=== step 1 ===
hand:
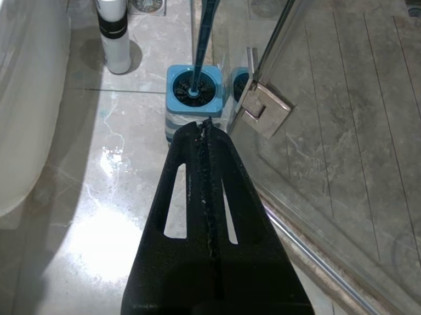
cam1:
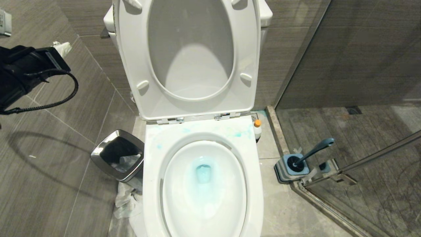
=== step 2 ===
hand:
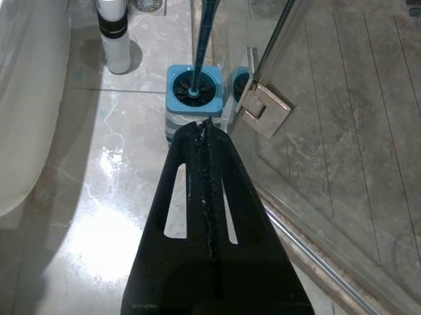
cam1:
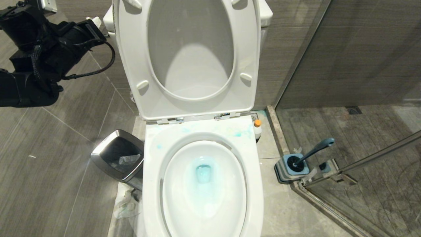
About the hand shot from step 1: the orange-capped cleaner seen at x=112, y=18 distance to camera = 66 cm.
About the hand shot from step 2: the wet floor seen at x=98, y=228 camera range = 68 cm.
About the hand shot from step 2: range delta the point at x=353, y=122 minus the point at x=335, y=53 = 7 cm.
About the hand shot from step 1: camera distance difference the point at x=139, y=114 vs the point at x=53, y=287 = 17 cm.
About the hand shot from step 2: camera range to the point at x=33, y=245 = 64 cm.
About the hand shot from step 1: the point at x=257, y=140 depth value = 57 cm.
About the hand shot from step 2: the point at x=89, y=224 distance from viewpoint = 68 cm.
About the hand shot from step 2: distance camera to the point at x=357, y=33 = 35 cm.
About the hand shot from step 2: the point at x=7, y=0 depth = 38 cm.
